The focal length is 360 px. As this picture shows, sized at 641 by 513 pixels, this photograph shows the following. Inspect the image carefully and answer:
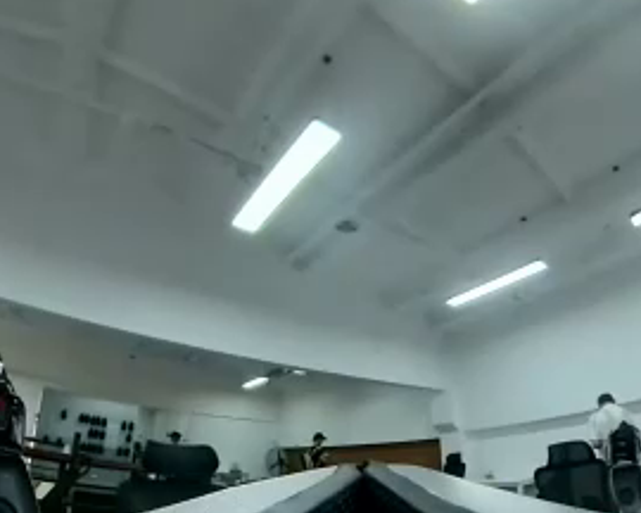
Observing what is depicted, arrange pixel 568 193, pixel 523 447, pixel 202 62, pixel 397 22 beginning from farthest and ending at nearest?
pixel 523 447 → pixel 568 193 → pixel 202 62 → pixel 397 22

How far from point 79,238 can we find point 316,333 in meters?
2.71

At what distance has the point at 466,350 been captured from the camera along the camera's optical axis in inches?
191.99

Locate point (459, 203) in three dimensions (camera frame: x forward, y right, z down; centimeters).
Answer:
(339.0, 136.7, -54.6)

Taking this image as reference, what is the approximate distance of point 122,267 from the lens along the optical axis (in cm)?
326.2

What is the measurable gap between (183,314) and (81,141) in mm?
2011

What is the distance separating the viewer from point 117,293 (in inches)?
123.26

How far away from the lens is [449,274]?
4317mm

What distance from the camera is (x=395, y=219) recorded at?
12.042ft

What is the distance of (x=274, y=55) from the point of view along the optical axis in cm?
249.1

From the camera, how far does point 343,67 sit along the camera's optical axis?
99.71 inches

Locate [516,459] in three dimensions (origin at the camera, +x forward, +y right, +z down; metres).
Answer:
(3.804, 2.512, 2.611)

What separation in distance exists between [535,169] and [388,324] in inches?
108.75

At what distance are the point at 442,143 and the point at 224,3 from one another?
1.97 meters

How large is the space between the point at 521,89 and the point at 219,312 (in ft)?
11.04

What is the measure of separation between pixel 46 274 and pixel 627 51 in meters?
4.98

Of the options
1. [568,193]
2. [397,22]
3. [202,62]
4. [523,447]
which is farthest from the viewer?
[523,447]

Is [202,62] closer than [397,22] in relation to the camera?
No

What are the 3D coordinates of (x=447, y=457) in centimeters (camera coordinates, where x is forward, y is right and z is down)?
(455.2, 183.0, 292.4)

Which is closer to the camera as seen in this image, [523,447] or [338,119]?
[338,119]

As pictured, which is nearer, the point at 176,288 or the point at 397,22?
the point at 397,22

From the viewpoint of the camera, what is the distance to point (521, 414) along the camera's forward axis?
12.844 feet

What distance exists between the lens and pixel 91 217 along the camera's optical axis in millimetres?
3281
